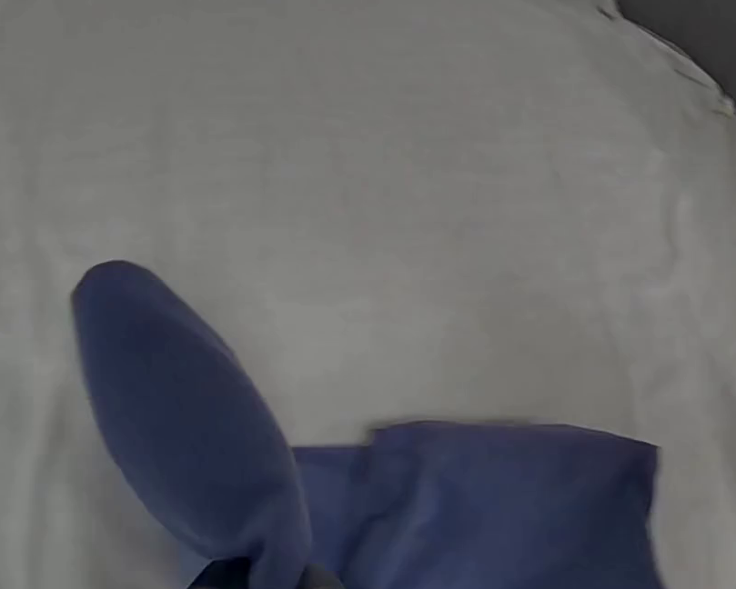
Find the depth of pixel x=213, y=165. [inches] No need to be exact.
15 in
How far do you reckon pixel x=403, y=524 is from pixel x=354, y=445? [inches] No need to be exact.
2 in
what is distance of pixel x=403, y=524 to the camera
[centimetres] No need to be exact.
26 cm
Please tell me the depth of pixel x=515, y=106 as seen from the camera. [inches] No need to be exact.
22 in
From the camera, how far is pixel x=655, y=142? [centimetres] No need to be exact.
61 cm
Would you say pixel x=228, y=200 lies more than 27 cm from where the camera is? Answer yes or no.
yes
